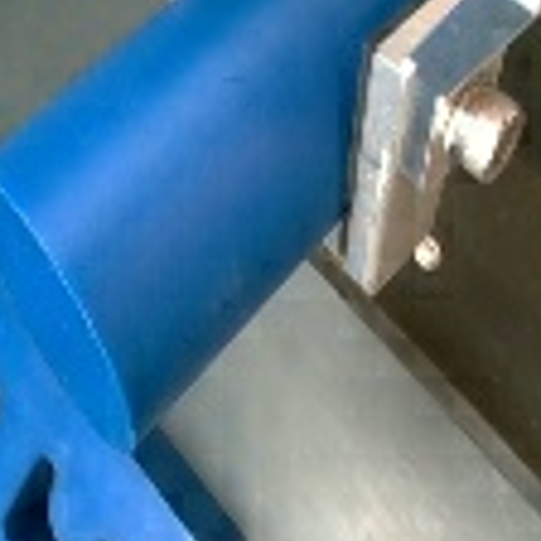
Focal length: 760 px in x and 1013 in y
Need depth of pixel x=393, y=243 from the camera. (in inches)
5.5 inches from the camera.
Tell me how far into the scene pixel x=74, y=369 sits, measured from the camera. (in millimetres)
Maybe 120 millimetres.
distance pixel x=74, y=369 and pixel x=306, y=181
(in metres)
approx 0.045 metres
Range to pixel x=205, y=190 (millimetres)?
118 millimetres or so.
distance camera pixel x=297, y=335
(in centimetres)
Depth: 33.3 centimetres.
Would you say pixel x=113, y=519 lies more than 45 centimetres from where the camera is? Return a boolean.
False
